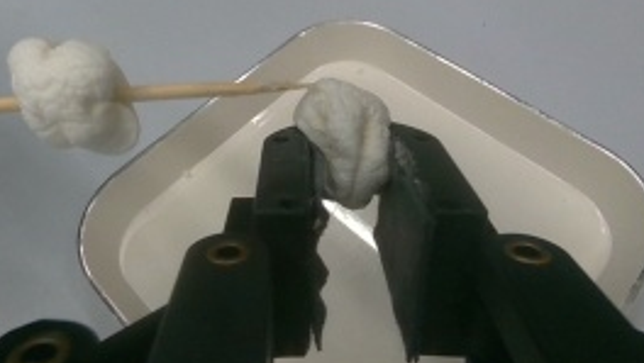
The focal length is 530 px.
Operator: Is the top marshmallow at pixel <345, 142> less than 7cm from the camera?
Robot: Nope.
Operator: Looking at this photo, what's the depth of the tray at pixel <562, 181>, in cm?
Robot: 19.4cm.
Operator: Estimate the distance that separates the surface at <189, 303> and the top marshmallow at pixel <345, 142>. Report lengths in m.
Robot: 0.044m.
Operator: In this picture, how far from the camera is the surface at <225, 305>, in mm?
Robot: 62mm.
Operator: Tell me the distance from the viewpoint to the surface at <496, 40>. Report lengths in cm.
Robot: 23.7cm.
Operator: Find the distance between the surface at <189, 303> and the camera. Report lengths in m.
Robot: 0.063m.
